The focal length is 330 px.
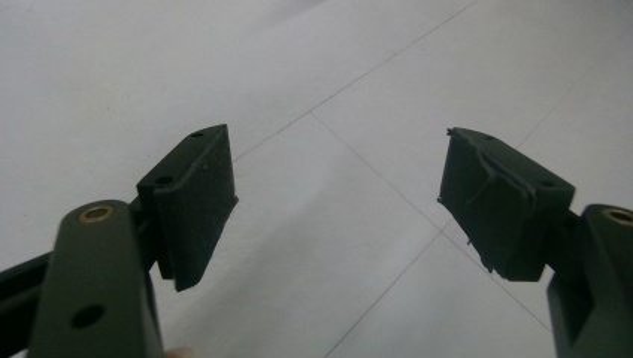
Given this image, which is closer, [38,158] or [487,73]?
[38,158]

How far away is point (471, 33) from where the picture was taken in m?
0.223

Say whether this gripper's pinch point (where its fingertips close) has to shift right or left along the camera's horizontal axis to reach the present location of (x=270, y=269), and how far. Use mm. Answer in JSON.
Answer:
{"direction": "left", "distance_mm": 24}

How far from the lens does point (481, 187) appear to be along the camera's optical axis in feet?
0.302

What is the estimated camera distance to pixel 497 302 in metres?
0.137

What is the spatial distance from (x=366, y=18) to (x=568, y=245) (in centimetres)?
19.6

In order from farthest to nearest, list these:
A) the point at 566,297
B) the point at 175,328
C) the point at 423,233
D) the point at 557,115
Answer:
the point at 557,115
the point at 423,233
the point at 175,328
the point at 566,297

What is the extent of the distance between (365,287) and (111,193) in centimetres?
12.0

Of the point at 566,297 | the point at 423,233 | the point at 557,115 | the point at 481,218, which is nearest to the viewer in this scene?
the point at 566,297

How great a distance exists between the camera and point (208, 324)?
0.405 feet

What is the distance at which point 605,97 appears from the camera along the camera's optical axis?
20.4 centimetres

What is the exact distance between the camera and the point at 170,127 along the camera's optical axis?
0.541 feet

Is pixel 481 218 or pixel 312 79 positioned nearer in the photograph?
pixel 481 218

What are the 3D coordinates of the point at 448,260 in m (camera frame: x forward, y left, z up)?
(0.144, -0.059, -0.036)

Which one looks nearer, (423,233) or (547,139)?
(423,233)

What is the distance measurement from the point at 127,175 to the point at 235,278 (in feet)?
0.234

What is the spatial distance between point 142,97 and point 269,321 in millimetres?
133

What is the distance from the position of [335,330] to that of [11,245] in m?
0.136

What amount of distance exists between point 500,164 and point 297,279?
0.088 metres

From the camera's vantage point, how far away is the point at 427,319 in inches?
5.17

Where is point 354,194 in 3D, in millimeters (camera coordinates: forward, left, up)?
(156, -18, -7)

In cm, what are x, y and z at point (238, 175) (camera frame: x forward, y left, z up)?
(15.5, 3.8, 0.2)

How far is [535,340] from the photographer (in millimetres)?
131

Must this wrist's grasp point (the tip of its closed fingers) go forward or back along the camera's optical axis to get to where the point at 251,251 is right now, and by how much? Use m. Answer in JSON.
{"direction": "forward", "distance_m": 0.031}

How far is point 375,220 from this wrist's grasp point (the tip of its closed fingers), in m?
0.054

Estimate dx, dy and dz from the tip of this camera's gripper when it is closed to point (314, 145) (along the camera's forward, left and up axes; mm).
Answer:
(60, 6, 13)

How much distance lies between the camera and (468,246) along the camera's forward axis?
14.8 cm
